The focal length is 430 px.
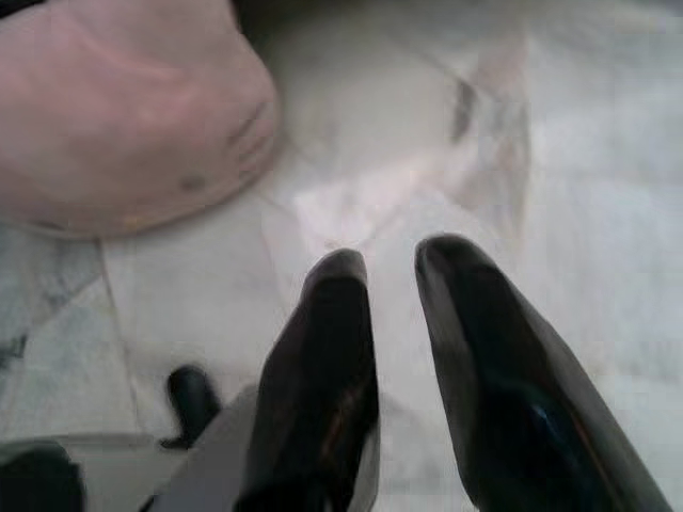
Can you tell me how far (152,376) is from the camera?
0.650 metres

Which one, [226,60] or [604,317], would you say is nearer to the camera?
[226,60]

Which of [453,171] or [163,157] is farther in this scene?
[453,171]

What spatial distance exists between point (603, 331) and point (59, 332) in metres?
0.816

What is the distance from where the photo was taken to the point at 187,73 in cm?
41.0

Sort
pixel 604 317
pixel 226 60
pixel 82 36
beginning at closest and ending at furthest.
1. pixel 82 36
2. pixel 226 60
3. pixel 604 317

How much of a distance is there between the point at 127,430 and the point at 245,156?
1.473ft

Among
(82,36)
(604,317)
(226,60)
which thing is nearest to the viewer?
(82,36)

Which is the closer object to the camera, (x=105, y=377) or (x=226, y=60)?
(x=226, y=60)

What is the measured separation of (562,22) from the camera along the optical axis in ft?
2.293

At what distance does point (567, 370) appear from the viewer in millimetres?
63

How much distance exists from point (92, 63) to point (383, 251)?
0.427 meters

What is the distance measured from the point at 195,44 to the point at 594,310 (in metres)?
0.614

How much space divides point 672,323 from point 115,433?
0.831m

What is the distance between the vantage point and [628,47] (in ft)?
2.249

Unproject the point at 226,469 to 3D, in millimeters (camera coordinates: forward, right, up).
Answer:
(63, -17, -33)

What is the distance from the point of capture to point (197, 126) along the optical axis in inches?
17.86

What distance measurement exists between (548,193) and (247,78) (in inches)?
17.79

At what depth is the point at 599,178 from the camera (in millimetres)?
631

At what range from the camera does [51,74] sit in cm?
37.6

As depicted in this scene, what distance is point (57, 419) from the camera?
660mm

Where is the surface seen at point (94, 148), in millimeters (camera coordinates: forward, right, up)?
(421, -242, 98)

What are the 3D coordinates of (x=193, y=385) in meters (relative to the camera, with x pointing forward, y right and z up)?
(0.631, -0.217, -0.200)
